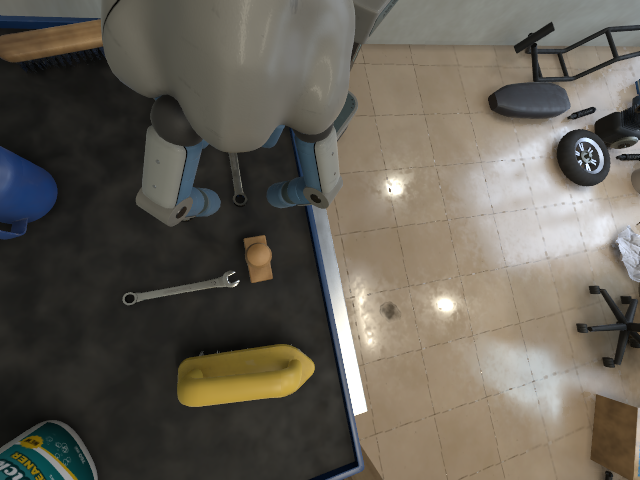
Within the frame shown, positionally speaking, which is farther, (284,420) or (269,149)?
(269,149)

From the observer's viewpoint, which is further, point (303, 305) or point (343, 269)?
point (343, 269)

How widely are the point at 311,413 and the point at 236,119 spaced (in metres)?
0.40

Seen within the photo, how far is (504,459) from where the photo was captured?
4.814ft

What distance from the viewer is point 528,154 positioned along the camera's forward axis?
1.82 metres

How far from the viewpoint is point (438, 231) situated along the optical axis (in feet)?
5.18

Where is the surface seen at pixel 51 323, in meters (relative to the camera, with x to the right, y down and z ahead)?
(-0.320, 0.099, 0.329)

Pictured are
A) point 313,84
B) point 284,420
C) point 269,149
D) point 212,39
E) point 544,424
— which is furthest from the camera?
point 544,424

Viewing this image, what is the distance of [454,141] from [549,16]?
39.64 inches

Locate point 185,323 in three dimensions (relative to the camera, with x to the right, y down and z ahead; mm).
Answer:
(-176, 109, 361)

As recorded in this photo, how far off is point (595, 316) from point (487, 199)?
1029 millimetres

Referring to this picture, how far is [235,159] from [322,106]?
1.023 feet

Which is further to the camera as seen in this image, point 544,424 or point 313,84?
point 544,424

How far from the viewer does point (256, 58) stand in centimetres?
9.2

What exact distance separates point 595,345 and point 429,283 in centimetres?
120.1

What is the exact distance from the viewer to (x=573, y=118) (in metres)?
1.94

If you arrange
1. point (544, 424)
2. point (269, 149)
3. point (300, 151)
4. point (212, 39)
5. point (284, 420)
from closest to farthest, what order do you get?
point (212, 39) < point (300, 151) < point (284, 420) < point (269, 149) < point (544, 424)

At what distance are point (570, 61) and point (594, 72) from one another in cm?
23.2

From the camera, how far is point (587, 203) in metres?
1.88

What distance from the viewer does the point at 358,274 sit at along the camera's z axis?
1434 millimetres

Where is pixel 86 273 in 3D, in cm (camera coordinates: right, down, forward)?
(-29.1, 4.2, 34.4)

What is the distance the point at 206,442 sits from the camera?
0.35 metres

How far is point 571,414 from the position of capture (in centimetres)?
160.2
